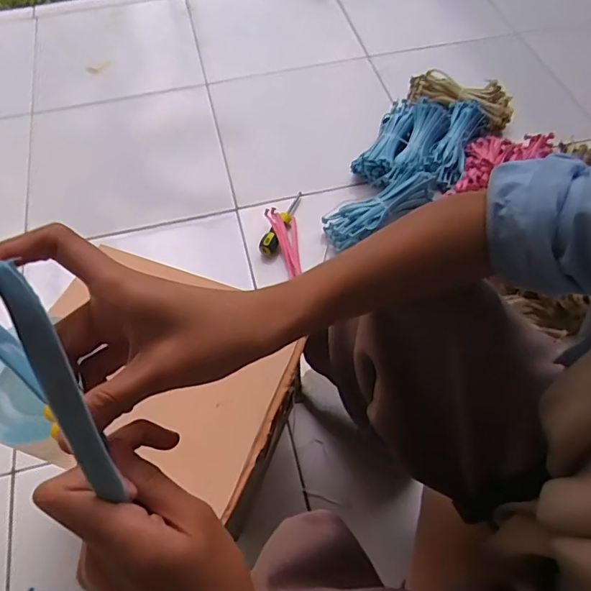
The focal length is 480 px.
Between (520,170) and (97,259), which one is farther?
(520,170)

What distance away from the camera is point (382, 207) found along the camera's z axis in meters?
0.83

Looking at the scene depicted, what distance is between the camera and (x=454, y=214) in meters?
0.32

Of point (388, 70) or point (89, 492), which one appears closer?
point (89, 492)

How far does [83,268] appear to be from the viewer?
21.8 cm

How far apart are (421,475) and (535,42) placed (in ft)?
3.95

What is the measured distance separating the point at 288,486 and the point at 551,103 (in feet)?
4.33

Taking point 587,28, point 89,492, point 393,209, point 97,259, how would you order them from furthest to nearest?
point 587,28 → point 393,209 → point 97,259 → point 89,492

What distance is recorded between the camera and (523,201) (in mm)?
308

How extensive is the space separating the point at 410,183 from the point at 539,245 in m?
0.56

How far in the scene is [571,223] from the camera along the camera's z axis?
27.9cm

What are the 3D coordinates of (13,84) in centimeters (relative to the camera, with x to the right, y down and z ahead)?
(-77.4, -57.9, 132.9)

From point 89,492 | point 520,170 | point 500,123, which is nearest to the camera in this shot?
point 89,492

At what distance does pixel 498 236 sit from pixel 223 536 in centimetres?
24.5

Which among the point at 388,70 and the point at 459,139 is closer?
the point at 459,139

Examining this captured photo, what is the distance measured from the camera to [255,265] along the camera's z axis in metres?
0.87

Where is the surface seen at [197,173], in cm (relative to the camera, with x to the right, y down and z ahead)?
(-30.1, -37.4, 148.6)

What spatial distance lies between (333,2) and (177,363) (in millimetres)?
1318

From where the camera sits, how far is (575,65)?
4.337ft

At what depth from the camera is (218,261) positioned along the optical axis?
3.187 feet

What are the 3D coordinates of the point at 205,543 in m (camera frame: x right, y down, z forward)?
(-0.041, 0.113, 0.221)

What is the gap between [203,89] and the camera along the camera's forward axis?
1.13 m
